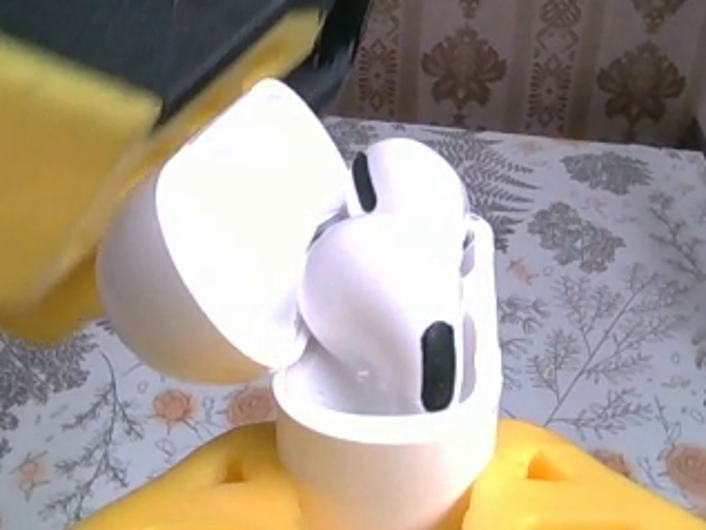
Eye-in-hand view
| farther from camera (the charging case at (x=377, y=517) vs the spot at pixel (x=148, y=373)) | the spot at pixel (x=148, y=373) |
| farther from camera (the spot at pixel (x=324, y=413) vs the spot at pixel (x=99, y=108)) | the spot at pixel (x=99, y=108) |
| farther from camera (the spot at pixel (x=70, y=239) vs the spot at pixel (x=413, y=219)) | the spot at pixel (x=70, y=239) |
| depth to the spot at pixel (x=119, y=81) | 0.104 m |
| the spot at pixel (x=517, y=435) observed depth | 0.086 m |
